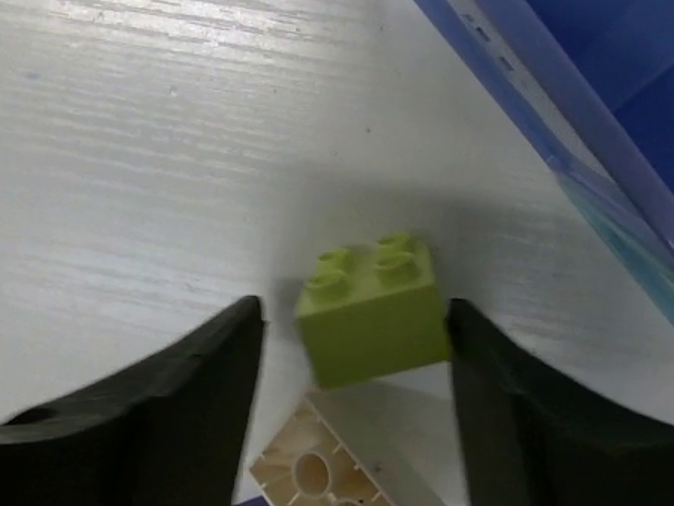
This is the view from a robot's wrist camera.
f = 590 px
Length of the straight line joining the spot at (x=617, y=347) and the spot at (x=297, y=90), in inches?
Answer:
Around 4.3 inches
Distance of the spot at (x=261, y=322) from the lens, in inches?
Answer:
Around 5.6 inches
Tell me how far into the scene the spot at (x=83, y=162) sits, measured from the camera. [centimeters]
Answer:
Around 15.4 centimeters
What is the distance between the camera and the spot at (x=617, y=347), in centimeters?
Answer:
Around 15.7 centimeters
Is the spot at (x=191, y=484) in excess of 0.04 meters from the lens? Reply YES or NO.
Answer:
YES
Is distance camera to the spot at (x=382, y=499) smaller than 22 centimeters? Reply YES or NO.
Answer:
YES
